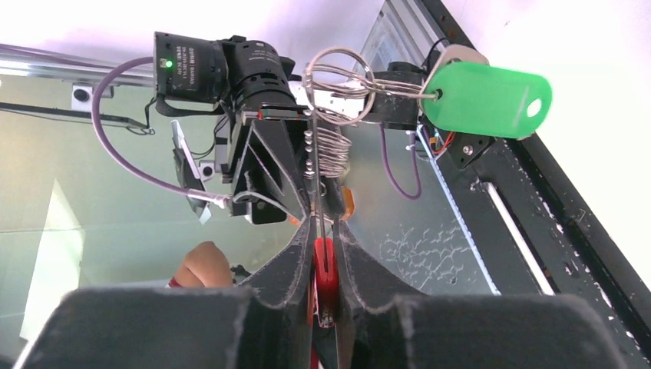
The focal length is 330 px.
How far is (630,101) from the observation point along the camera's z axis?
307 mm

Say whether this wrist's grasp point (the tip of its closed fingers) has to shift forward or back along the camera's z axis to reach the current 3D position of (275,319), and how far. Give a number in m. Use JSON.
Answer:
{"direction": "back", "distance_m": 0.107}

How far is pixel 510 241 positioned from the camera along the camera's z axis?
41.6 cm

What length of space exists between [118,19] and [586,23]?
2.320 ft

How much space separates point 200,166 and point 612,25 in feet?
2.123

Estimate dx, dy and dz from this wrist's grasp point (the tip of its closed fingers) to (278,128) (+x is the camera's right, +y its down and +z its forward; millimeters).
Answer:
(-34, -57, 86)

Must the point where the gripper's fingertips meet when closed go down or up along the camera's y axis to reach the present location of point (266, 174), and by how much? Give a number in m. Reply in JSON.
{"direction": "up", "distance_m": 0.024}

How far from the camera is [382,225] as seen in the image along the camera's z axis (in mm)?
690

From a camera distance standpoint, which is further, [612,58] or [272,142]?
[612,58]

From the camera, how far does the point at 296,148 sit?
0.240m

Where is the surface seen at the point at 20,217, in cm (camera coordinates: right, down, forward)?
(-121.5, 12.8, 129.4)

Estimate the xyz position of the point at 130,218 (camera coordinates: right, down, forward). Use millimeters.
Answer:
(-873, 151, 1455)

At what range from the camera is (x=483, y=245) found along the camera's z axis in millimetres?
455

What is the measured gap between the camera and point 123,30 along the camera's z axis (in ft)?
2.002

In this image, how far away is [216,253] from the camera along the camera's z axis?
104.9 centimetres

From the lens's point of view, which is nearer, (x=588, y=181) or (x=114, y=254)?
(x=588, y=181)

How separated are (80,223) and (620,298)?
1730 millimetres

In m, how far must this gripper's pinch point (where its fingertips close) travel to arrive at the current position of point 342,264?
0.058

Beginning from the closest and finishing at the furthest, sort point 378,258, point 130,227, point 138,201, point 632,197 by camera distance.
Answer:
point 632,197
point 378,258
point 138,201
point 130,227

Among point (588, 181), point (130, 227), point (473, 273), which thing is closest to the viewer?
point (588, 181)

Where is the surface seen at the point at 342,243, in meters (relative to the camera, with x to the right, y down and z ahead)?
(0.004, 0.019, 0.107)

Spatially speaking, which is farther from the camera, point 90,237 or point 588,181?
point 90,237

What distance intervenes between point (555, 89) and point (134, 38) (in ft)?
2.289

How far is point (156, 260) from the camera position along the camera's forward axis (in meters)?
1.717

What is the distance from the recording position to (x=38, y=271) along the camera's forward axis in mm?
1564

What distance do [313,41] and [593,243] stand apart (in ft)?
2.028

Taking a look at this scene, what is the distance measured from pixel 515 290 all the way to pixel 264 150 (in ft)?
1.189
